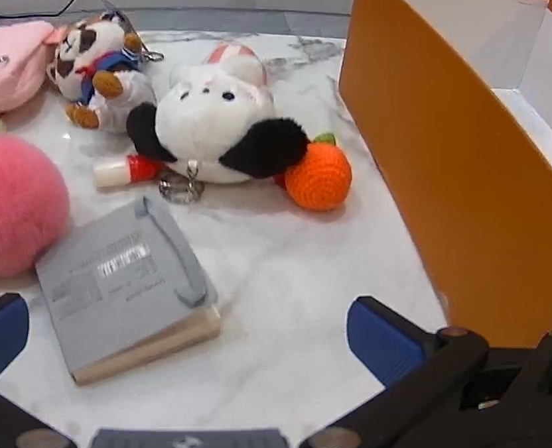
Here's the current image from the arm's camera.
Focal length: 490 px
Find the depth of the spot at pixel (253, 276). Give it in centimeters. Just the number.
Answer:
28.5
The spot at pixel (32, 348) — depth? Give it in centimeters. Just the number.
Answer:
23.2
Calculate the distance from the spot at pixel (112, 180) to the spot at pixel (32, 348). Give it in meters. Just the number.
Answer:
0.124
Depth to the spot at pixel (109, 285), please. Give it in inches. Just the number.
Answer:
9.4
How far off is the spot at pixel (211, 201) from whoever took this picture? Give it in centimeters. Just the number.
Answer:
32.0
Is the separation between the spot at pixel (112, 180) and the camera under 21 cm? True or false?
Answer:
false
